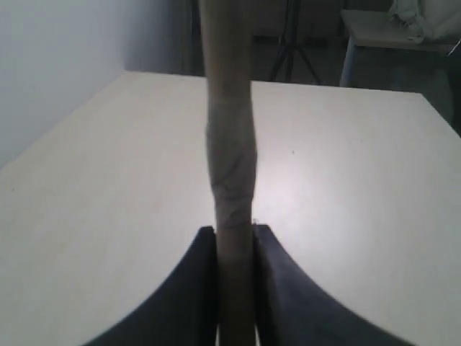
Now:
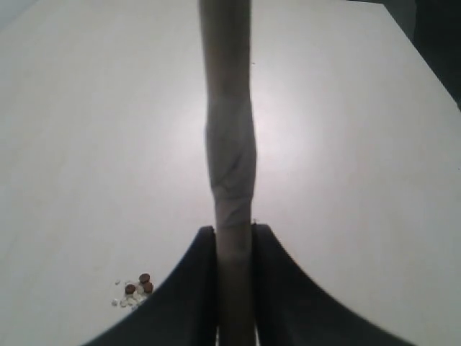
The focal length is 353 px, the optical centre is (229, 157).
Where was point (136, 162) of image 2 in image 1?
[175, 256]
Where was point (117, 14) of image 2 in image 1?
[164, 106]
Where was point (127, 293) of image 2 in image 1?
out of view
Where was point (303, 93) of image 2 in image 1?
[345, 183]
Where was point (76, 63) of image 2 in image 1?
[124, 153]
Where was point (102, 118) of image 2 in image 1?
[144, 208]
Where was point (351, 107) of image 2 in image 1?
[398, 199]
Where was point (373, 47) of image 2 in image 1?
[415, 136]
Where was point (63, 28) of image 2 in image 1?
[114, 119]
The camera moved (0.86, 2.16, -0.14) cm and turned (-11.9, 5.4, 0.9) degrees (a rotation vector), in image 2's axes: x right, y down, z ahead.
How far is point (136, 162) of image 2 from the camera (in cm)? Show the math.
Match in image 1: (175, 256)
Lens distortion: small
Corrected for the turn = (175, 256) rotated by (11.9, -5.4, -0.9) degrees = (144, 182)
Disparity in y = 182 - 162 = 20 px
Pixels from centre = 182 - 157 = 25 px
Depth = (focal length * move down - pixels from centre * move ahead) / disparity = (353 * 2.16 - 25 * (-0.14)) / 20 = (762.48 - (-3.5)) / 20 = 765.98 / 20 = 38.3 cm
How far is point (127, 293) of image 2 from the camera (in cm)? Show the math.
Match in image 1: out of view, so can't triangulate
Estimated depth: about 27.2 cm
